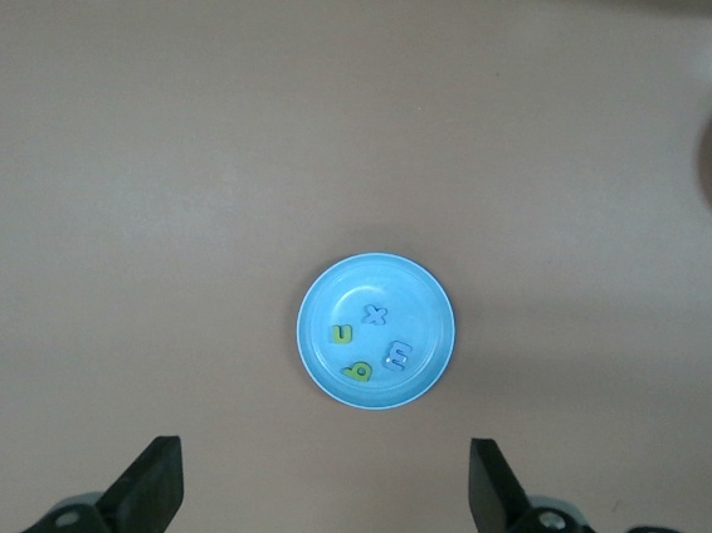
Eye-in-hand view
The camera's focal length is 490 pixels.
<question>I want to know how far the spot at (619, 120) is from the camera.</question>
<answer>Depth: 25.2 in.</answer>
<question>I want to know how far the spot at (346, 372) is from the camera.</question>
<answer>Depth: 25.0 in.</answer>
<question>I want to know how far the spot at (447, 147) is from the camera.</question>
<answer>Depth: 25.1 in.</answer>
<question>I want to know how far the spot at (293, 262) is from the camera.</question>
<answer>Depth: 25.0 in.</answer>
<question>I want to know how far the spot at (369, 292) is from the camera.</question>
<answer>Depth: 25.0 in.</answer>
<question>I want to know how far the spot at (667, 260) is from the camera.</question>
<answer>Depth: 25.5 in.</answer>
